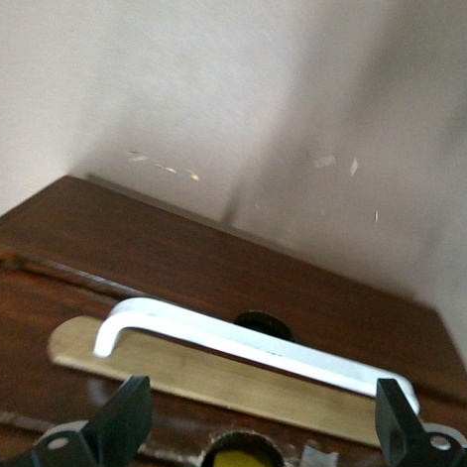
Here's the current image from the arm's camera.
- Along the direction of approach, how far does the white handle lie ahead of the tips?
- 0.5 inches.
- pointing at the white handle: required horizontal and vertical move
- 0.3 inches to the left, 0.6 inches up.
